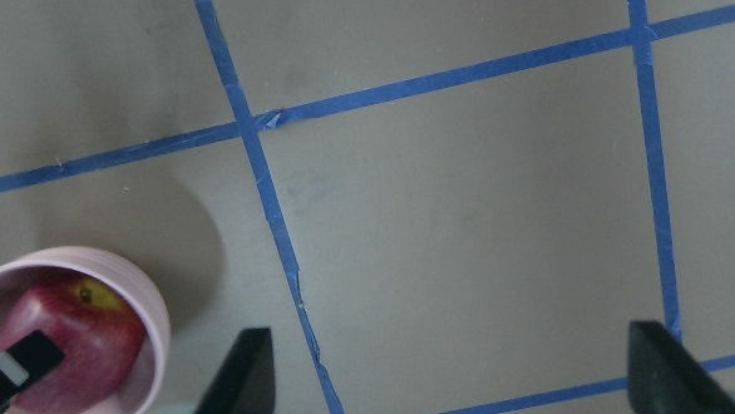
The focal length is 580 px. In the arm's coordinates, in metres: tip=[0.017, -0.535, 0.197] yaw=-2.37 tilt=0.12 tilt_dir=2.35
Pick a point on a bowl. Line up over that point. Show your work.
Bowl: pixel (118, 409)
Going straight down, the gripper lands at: (425, 153)
Offset right in the picture: about -0.183 m
Offset up in the picture: about -0.138 m
Picture right, in the arm's axes = (cos(yaw), sin(yaw)) = (cos(-2.37), sin(-2.37)) = (-0.717, -0.697)
Picture up, in the arm's axes = (-sin(yaw), cos(yaw)) = (0.697, -0.717)
Move = offset right * picture right + offset up * picture up = -0.183 * (-0.717, -0.697) + (-0.138) * (0.697, -0.717) = (0.035, 0.226) m
Goal = tip + move = (0.017, -0.535) + (0.035, 0.226) = (0.052, -0.309) m
Distance to move = sqrt(0.035^2 + 0.226^2) = 0.229 m
Lined up already (within 0.02 m)? 0.229 >= 0.02, so no
